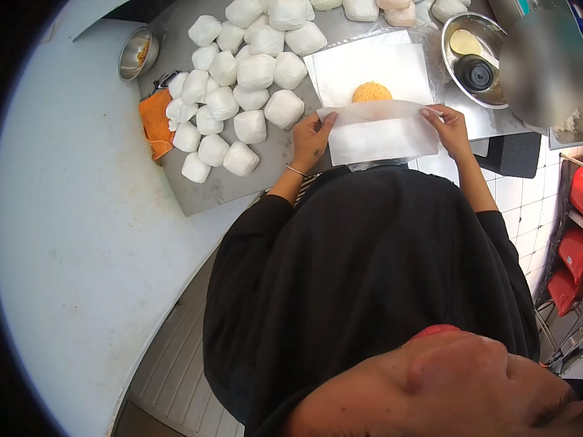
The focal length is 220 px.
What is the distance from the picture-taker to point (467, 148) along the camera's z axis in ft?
1.02

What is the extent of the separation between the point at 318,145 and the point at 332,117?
0.211 ft

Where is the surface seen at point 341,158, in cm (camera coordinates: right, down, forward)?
(10.9, -13.6, 48.4)

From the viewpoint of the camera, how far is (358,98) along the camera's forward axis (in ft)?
1.29

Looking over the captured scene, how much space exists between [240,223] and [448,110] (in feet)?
1.48

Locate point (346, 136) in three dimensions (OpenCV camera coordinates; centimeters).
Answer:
(11.9, -18.3, 46.4)

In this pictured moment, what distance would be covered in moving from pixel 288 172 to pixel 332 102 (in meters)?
0.19

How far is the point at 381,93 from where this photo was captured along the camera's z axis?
0.37m

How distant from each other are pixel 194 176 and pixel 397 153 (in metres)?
0.53

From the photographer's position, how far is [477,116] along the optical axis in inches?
14.29

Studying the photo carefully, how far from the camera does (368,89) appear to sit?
0.38 meters

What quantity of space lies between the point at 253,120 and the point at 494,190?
5.233 feet

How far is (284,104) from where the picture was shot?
0.43 m

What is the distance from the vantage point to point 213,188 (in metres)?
0.62

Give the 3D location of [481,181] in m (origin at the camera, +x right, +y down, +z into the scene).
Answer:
(0.357, -0.073, 0.308)

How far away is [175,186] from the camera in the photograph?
2.149 feet

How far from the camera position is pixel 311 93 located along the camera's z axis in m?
0.44

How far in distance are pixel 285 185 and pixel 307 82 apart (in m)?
0.24
